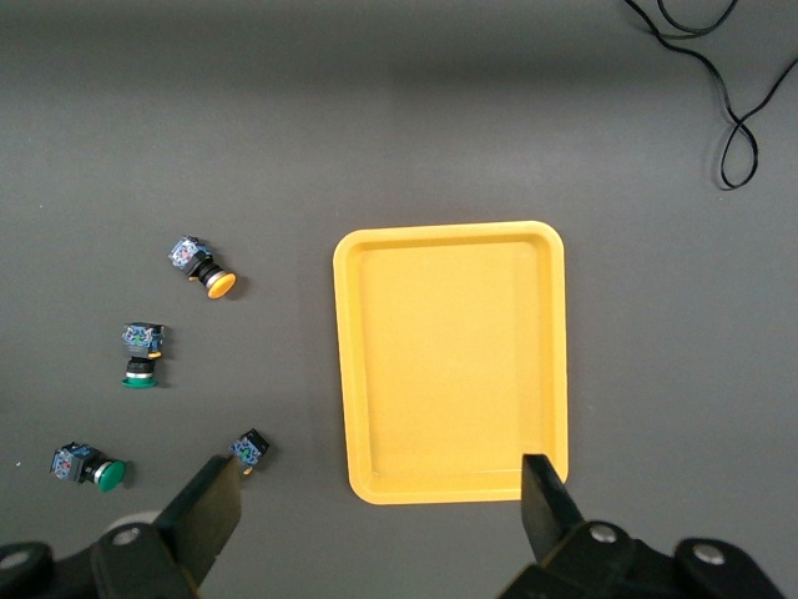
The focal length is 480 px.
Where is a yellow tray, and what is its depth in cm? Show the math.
Position in the image: (451, 360)
Edge pixels: (447, 224), (459, 502)
Size in the image = sqrt((459 - 447)**2 + (502 - 224)**2) = 278 px
Actual size ~ 33.9 cm
Distance from the camera = focal length * actual size / size in the image = 480 * 33.9 / 278 = 58.5 cm
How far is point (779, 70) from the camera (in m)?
0.547
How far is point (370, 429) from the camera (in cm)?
60.8
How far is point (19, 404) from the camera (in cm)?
62.9
